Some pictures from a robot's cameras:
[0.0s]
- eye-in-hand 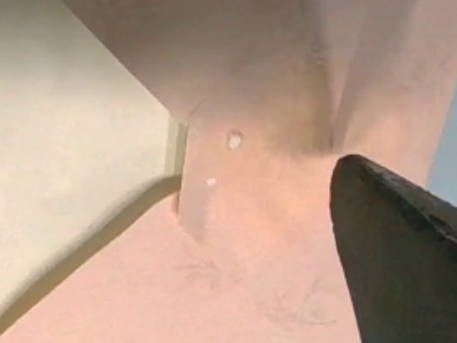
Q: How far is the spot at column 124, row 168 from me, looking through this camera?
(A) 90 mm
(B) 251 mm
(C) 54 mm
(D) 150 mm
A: D
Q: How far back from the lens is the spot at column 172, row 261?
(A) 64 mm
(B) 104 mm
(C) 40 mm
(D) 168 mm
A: D
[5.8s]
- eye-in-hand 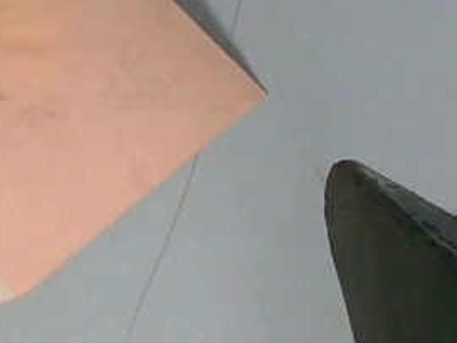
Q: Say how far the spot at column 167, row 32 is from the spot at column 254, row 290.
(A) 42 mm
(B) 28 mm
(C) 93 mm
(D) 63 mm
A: C
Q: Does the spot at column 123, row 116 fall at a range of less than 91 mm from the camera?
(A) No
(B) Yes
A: A
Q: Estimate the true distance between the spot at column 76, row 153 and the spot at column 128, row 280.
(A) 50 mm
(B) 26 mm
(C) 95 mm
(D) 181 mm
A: A
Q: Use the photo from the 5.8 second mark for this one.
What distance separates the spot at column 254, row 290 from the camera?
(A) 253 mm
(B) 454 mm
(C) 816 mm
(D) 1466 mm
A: A
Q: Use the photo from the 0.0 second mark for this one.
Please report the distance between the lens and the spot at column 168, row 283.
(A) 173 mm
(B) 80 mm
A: A
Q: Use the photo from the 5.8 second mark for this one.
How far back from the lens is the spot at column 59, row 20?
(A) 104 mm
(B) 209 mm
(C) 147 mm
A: B
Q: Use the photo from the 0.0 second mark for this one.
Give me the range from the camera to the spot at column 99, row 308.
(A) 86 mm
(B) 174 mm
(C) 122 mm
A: B
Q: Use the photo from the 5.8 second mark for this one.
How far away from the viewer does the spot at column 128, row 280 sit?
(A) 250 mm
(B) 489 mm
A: A
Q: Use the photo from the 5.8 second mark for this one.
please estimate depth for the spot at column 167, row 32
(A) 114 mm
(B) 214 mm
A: B
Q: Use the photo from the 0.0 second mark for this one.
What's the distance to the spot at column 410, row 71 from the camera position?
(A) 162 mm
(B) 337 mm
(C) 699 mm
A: A
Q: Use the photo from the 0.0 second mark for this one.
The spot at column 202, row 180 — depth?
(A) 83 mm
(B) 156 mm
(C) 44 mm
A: B
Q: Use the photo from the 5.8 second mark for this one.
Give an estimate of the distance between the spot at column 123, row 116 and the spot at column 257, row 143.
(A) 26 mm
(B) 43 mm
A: B
